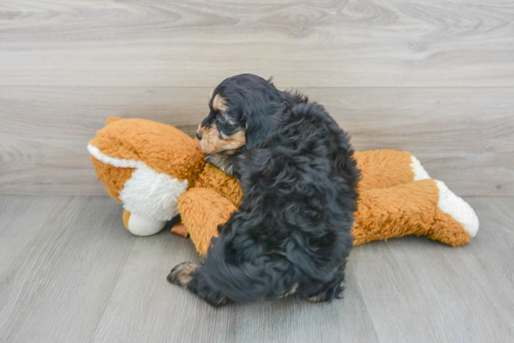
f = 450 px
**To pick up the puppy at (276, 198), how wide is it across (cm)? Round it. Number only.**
16

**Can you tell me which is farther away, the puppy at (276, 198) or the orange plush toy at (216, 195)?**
orange plush toy

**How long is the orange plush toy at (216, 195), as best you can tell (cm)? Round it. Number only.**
49

